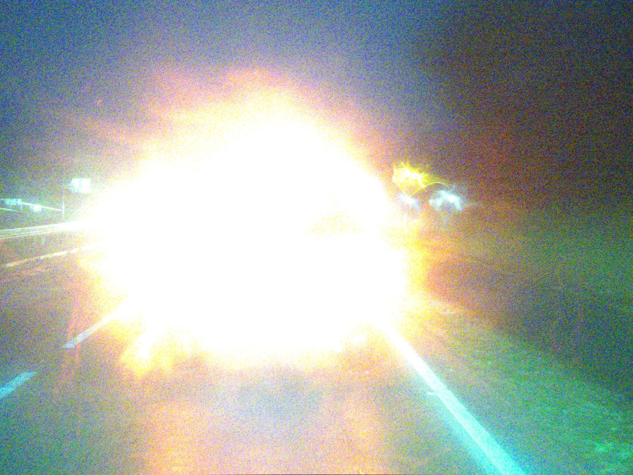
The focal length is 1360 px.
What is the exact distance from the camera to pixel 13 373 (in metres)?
12.6

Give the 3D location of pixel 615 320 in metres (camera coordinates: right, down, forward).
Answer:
(3.96, 1.09, 17.97)

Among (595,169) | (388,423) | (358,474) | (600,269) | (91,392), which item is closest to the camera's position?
(358,474)

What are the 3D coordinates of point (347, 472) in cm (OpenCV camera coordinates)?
(18, 135, 789)

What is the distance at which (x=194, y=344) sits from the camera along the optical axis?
11167 millimetres

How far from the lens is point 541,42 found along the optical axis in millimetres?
39866

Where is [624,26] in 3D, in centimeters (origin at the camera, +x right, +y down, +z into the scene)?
(820, -557, 3607)

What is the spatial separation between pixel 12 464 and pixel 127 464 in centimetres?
67

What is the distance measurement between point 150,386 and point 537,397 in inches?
134

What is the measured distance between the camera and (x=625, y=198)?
33398mm

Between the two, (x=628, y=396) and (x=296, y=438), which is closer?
(x=296, y=438)

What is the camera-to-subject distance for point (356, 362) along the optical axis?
11199 millimetres

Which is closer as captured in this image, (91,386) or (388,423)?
(388,423)

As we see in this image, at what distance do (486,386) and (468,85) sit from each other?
4300cm

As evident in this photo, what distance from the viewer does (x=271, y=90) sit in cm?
1123

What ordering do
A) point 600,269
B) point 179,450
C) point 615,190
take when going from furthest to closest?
point 615,190 → point 600,269 → point 179,450

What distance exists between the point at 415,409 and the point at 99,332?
20.9 feet

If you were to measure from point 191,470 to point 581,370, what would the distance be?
4.40 m

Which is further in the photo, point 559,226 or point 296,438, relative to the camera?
point 559,226

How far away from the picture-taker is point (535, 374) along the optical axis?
11530 mm

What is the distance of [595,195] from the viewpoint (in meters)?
36.4

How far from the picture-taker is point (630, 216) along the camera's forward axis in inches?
1263

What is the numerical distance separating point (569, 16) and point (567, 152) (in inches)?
160
